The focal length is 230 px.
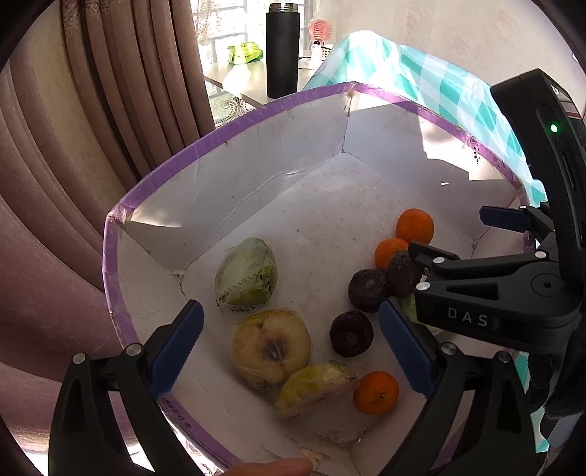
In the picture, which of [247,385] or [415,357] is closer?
[415,357]

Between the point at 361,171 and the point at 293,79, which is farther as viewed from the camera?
the point at 293,79

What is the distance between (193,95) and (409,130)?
2.083 feet

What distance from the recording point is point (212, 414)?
8.9 centimetres

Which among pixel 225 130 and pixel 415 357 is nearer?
pixel 415 357

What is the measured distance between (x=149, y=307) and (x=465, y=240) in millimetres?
349

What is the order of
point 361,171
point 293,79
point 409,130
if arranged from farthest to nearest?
1. point 293,79
2. point 361,171
3. point 409,130

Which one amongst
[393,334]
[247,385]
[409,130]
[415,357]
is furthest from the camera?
[409,130]

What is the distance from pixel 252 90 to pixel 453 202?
476 mm

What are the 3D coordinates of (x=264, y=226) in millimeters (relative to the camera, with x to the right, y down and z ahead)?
(-31, -16, 253)

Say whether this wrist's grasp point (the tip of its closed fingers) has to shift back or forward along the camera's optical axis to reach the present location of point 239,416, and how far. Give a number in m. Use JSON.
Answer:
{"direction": "back", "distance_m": 0.026}

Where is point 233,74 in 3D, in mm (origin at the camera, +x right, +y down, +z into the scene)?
(-189, -534, 561)

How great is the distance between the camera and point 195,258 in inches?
8.98

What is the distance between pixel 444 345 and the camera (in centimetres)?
6.3

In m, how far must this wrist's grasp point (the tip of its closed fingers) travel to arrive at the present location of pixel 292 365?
0.059

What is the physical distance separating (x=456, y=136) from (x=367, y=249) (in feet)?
0.579

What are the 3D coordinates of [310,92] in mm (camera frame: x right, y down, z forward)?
(19, -159, 205)

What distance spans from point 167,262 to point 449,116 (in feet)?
1.835

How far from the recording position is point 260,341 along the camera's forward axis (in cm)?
15.0

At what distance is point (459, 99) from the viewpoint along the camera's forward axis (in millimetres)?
350

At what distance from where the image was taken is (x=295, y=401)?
0.399ft

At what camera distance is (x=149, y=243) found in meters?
0.164

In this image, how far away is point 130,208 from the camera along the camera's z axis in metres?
0.133

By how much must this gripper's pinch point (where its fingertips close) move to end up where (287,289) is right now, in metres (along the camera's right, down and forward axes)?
(-0.005, 0.012, 0.084)

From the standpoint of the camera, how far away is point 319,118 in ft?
0.777

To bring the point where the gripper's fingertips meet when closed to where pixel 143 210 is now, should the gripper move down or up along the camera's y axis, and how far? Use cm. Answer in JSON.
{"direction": "up", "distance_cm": 5.8}

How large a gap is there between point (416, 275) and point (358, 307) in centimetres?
5.9
